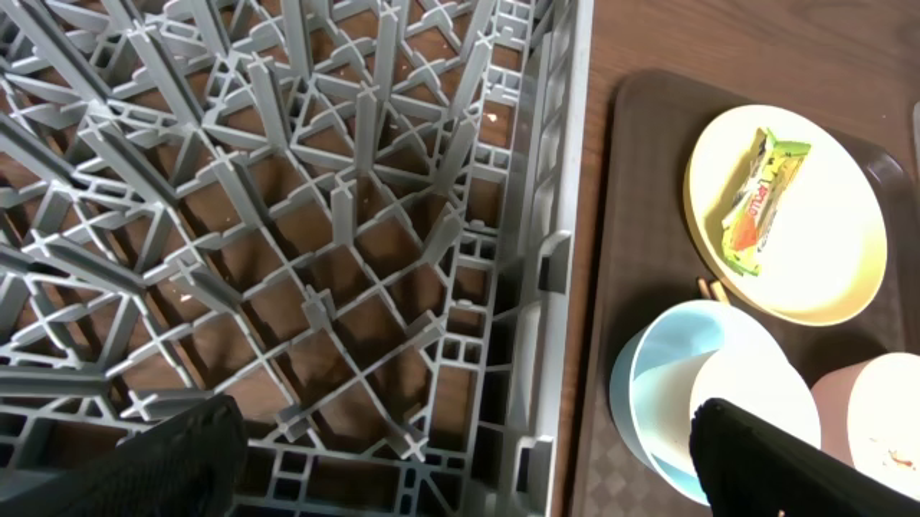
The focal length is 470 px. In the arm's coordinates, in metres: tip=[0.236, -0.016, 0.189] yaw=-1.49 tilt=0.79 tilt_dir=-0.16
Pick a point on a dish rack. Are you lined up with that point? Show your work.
Dish rack: pixel (289, 191)
Spot straight below the gripper: (382, 409)
Gap right in the picture ≈ -0.067 m
Gap up in the picture ≈ 0.132 m
Picture right, in the arm's axes = (cos(yaw), sin(yaw)) = (cos(-1.49), sin(-1.49)) = (0.081, -0.997)
Picture up, in the arm's axes = (-sin(yaw), cos(yaw)) = (0.997, 0.081)
Move = gap right · picture right + gap up · picture up = -0.067 · (0.081, -0.997) + 0.132 · (0.997, 0.081) = (0.126, 0.077) m
Target = tip + move = (0.236, -0.016) + (0.126, 0.077) = (0.362, 0.061) m
Distance to move = √(0.126² + 0.077²) = 0.148 m
Lined up (within 0.02 m)? 0.148 ≥ 0.02, so no
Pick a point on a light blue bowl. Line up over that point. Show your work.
Light blue bowl: pixel (692, 328)
Spot straight below the gripper: (382, 409)
Gap right in the picture ≈ 0.199 m
Gap up in the picture ≈ 0.053 m
Picture right, in the arm's axes = (cos(yaw), sin(yaw)) = (cos(-1.49), sin(-1.49)) = (0.081, -0.997)
Picture up, in the arm's axes = (-sin(yaw), cos(yaw)) = (0.997, 0.081)
Move = gap right · picture right + gap up · picture up = 0.199 · (0.081, -0.997) + 0.053 · (0.997, 0.081) = (0.069, -0.194) m
Target = tip + move = (0.236, -0.016) + (0.069, -0.194) = (0.305, -0.210) m
Distance to move = √(0.069² + (-0.194)²) = 0.206 m
Already lined up (within 0.02 m)? 0.206 ≥ 0.02, so no
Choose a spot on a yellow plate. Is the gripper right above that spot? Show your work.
Yellow plate: pixel (815, 285)
Spot straight below the gripper: (382, 409)
Gap right in the picture ≈ 0.336 m
Gap up in the picture ≈ 0.097 m
Picture right, in the arm's axes = (cos(yaw), sin(yaw)) = (cos(-1.49), sin(-1.49)) = (0.081, -0.997)
Picture up, in the arm's axes = (-sin(yaw), cos(yaw)) = (0.997, 0.081)
Move = gap right · picture right + gap up · picture up = 0.336 · (0.081, -0.997) + 0.097 · (0.997, 0.081) = (0.124, -0.327) m
Target = tip + move = (0.236, -0.016) + (0.124, -0.327) = (0.360, -0.343) m
Distance to move = √(0.124² + (-0.327)²) = 0.350 m
Lined up (within 0.02 m)? 0.350 ≥ 0.02, so no
